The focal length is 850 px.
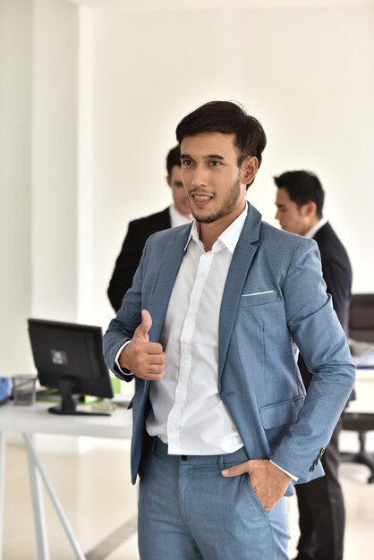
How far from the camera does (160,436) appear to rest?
193 centimetres

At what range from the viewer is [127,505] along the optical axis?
16.6 ft

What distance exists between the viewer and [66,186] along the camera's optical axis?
6086 millimetres

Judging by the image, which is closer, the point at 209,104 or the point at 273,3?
the point at 209,104

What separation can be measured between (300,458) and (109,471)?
4.24 m

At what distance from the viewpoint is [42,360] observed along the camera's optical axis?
361 centimetres

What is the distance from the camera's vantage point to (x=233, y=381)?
1.82 m

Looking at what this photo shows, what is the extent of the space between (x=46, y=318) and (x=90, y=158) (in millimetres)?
1219

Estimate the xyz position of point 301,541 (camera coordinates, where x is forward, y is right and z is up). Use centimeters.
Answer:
(375, 51, -116)

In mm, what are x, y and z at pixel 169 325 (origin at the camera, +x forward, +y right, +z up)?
(1966, -40, -105)

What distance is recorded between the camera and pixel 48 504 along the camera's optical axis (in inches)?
201

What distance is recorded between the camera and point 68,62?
600 centimetres

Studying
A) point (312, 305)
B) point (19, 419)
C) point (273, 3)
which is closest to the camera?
point (312, 305)

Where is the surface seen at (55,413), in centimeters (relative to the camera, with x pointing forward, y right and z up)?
(351, -55, -55)

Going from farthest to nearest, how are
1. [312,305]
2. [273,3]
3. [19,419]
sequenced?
1. [273,3]
2. [19,419]
3. [312,305]

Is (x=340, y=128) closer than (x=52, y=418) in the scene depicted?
No

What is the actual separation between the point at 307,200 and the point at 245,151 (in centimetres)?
193

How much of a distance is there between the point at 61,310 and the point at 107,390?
8.88ft

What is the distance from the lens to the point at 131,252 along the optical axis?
12.8ft

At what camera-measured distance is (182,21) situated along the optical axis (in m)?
6.25

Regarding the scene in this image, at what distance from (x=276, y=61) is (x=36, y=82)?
176cm

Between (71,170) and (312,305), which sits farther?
(71,170)

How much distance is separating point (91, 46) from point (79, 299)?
185 cm
